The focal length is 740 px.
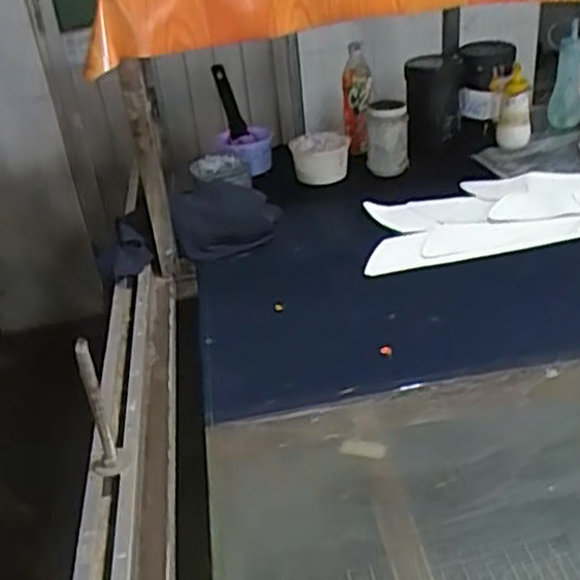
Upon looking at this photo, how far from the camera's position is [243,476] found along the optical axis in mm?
765

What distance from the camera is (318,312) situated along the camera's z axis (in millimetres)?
1023

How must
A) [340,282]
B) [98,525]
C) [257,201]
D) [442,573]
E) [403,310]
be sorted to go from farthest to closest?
1. [257,201]
2. [340,282]
3. [403,310]
4. [98,525]
5. [442,573]

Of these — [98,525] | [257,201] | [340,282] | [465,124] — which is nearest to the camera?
[98,525]

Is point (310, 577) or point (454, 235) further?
point (454, 235)

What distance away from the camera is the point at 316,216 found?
1.317 meters

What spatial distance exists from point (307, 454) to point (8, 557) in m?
1.489

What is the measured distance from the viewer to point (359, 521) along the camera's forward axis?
2.288 ft

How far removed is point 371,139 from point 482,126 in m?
0.247

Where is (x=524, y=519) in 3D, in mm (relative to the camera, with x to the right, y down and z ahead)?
(218, 214, 679)

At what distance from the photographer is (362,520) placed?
69.8 cm

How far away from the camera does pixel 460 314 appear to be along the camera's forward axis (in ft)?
3.306

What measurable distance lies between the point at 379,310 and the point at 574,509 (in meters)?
0.414

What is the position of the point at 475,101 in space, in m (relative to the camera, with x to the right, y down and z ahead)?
(0.382, -0.387, 1.570)

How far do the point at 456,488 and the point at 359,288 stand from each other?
43.4 cm

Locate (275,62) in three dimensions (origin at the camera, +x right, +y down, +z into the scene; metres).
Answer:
(-0.046, -0.682, 2.282)

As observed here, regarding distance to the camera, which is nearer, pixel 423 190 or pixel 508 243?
pixel 508 243

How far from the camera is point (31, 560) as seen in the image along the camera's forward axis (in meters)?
1.925

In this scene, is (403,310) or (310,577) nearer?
(310,577)

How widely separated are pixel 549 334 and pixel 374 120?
70.5 centimetres

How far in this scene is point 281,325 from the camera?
3.431 feet

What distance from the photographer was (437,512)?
0.695 meters

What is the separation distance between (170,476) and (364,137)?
0.954m
